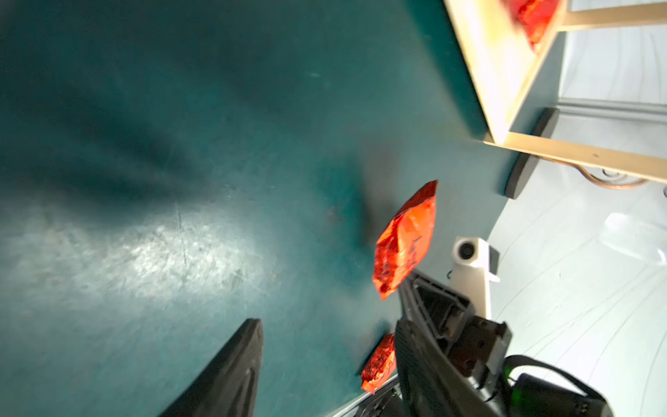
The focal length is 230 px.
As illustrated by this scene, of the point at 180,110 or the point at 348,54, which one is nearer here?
the point at 180,110

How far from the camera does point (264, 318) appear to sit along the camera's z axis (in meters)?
0.17

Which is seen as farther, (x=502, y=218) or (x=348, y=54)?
(x=502, y=218)

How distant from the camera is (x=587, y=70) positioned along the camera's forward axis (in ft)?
1.69

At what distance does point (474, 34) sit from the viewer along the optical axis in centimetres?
18.2

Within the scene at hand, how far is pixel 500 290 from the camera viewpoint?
2.054ft

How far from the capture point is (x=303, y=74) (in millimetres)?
127

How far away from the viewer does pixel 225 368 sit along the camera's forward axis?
70 millimetres

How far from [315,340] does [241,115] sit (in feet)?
0.68

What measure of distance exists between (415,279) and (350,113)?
0.524ft

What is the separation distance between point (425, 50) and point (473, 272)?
22.0cm

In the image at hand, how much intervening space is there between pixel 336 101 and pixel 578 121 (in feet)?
2.55

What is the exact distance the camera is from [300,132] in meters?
0.14

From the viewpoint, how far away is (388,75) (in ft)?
0.56

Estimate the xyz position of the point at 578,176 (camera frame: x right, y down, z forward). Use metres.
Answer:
(0.612, -0.057, 0.573)

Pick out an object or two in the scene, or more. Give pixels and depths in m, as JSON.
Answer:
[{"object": "mat", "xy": [108, 108], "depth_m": 0.084}]

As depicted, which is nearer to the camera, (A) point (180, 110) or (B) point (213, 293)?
(A) point (180, 110)

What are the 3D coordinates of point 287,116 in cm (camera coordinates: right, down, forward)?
(-2.3, -4.4, 13.0)
